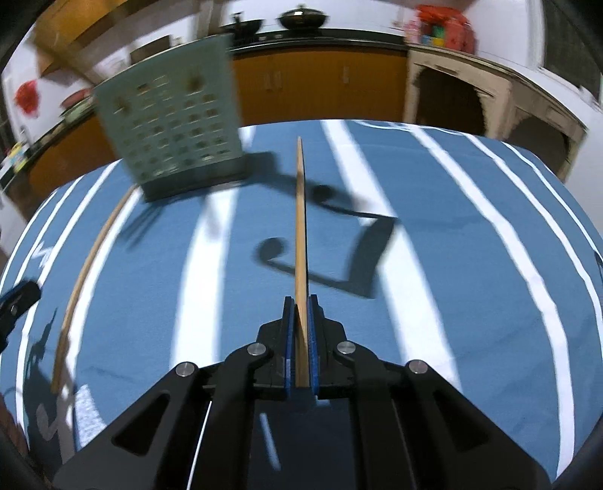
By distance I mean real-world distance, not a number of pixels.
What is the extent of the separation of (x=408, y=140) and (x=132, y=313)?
369 millimetres

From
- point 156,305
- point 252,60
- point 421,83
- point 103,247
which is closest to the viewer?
point 156,305

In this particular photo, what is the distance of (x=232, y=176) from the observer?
226mm

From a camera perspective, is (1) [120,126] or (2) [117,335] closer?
(2) [117,335]

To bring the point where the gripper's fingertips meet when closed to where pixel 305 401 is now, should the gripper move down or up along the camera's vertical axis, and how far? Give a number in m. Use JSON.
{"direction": "down", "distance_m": 0.043}

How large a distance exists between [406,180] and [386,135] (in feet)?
0.369

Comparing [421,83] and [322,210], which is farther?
[421,83]

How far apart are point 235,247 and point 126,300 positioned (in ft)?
0.328

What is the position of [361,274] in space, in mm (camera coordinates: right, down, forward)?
(39, 19, 147)

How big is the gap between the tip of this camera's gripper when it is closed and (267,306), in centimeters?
2.3

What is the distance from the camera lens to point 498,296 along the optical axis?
123 mm

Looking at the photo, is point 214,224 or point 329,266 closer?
point 329,266

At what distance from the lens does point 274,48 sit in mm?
912

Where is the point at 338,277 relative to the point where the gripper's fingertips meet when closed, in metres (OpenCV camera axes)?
(0.022, -0.016, 0.018)

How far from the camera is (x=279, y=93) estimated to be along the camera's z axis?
1126mm

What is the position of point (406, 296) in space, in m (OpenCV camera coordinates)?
(0.067, 0.033, 0.134)

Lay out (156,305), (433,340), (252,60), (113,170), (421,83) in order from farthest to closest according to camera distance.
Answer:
(421,83)
(252,60)
(113,170)
(156,305)
(433,340)

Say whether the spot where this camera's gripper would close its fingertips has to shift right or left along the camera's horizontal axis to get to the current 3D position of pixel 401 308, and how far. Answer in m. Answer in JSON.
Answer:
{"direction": "right", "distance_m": 0.060}

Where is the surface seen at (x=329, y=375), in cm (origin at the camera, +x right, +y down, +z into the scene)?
(0.9, 4.1, 6.4)

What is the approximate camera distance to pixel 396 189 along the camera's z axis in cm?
20.4

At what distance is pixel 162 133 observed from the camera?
0.169m

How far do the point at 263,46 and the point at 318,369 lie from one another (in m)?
1.394

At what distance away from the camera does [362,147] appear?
259 mm

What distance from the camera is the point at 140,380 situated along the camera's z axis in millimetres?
102

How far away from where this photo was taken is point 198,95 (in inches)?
5.97

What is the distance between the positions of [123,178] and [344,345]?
0.376 metres

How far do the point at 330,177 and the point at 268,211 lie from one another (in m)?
0.073
